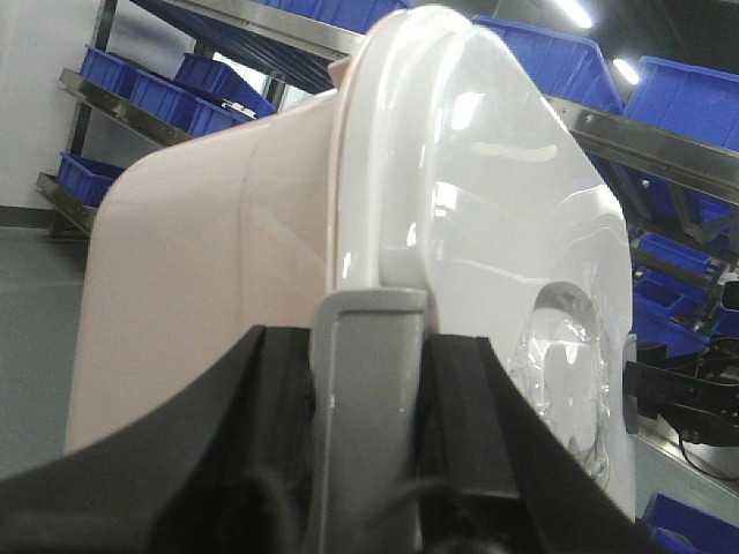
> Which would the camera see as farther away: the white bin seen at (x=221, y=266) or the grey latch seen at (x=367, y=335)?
the white bin
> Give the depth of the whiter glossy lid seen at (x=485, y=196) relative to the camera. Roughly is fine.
roughly 16 cm
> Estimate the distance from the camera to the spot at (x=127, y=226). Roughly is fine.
roughly 21 cm
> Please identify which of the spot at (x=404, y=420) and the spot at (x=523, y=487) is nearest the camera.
the spot at (x=523, y=487)
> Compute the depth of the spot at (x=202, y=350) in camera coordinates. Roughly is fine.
roughly 18 cm
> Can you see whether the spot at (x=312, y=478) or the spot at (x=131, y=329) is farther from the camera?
the spot at (x=131, y=329)
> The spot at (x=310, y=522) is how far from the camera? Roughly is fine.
roughly 9 cm
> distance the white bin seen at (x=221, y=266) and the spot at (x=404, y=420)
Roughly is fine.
roughly 9 cm
